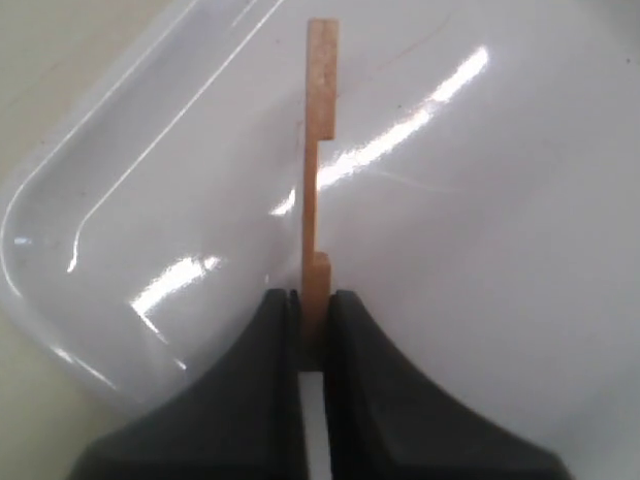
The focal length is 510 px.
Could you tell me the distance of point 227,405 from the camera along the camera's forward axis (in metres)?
0.070

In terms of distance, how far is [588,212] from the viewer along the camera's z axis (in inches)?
6.10

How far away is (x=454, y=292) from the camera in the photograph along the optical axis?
0.152 m

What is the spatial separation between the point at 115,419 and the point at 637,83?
18.4 cm

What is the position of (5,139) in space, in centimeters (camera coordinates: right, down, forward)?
(-8.9, -2.8, 14.4)

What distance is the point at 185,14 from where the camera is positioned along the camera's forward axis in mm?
146

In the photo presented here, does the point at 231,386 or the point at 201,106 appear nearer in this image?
the point at 231,386

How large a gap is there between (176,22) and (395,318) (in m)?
0.107

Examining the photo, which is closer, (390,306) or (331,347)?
(331,347)

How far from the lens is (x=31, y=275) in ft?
0.468

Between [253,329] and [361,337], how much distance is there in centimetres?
2.0

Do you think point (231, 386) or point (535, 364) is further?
point (535, 364)

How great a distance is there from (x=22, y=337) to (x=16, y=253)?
23 mm

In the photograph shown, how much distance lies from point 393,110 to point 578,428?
108 millimetres

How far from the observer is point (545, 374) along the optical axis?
15.3 cm

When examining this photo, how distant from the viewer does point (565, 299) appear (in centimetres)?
15.4

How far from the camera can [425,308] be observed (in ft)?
0.496

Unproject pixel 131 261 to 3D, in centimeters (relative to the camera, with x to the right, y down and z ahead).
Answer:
(-5.3, 0.6, 14.5)

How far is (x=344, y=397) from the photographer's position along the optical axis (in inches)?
2.85

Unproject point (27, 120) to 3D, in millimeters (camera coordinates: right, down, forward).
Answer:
(-83, -34, 144)

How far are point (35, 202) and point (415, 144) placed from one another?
0.360 feet
